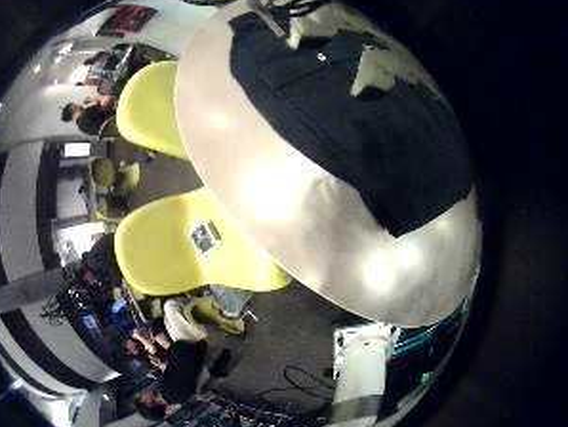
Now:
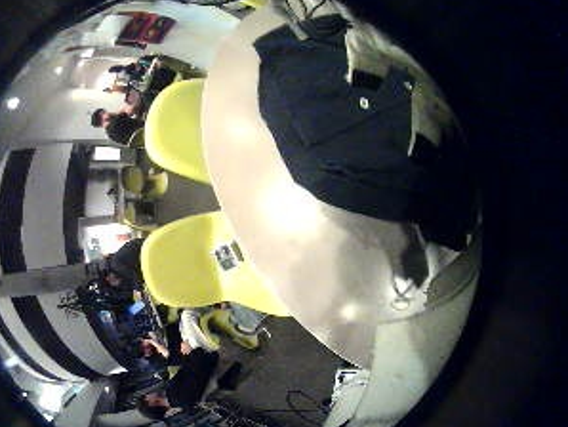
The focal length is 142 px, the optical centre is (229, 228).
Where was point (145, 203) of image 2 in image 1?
[118, 196]
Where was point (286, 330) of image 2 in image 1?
[271, 310]
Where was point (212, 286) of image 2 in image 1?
[192, 270]
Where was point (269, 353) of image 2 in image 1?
[257, 336]
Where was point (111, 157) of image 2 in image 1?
[81, 153]
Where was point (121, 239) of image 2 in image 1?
[94, 238]
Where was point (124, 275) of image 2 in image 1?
[101, 271]
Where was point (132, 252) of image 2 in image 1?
[107, 247]
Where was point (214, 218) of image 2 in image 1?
[187, 199]
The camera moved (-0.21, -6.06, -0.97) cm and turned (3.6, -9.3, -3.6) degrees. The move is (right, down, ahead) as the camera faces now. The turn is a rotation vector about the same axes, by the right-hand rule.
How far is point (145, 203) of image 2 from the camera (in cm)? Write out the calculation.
In image 1: (118, 196)
Lens distortion: too large to triangulate
Depth ~ 304.1 cm
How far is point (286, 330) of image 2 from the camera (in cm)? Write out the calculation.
In image 1: (271, 310)
Lens distortion: too large to triangulate
Depth ~ 100.8 cm
